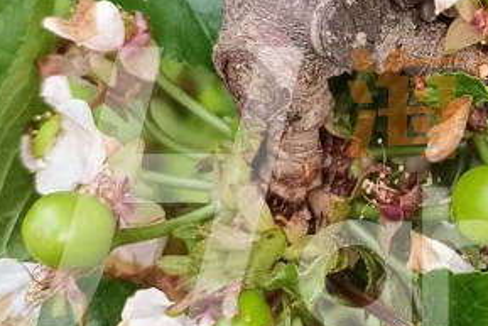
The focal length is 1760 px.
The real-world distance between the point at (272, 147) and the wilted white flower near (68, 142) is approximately 1 inch.
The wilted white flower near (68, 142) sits 8 inches from the camera.
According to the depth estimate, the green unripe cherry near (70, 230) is 8 inches from the camera.
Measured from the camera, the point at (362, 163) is 9 inches away.
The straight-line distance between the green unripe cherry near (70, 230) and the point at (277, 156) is 1 inch.
